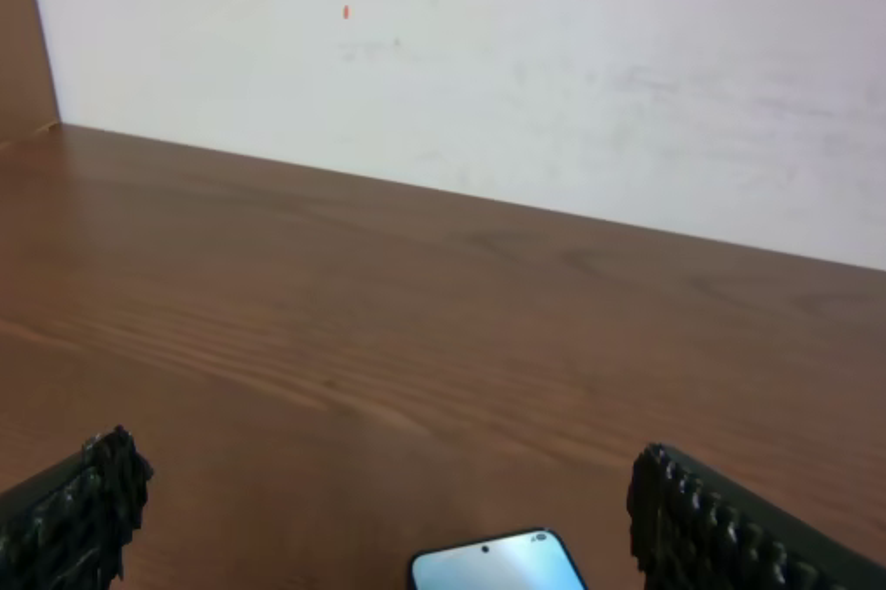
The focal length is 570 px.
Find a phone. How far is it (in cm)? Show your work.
Position in the image: (519, 561)
Edge pixels: (411, 559), (571, 559)
Size in pixels = 571 - 411 = 160 px
True size: about 7.2 cm
Depth = focal length * true size / size in pixels = 570 * 7.2 / 160 = 25.6 cm
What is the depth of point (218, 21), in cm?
58.1
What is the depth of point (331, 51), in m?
0.571
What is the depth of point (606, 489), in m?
0.300
